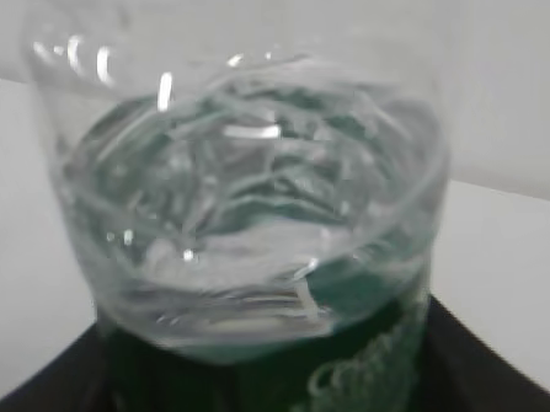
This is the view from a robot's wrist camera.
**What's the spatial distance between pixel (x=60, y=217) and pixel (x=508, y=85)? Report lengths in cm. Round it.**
About 34 centimetres

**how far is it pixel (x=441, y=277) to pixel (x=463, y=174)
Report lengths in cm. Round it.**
About 13 centimetres

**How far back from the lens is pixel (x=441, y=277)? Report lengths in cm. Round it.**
About 39 centimetres

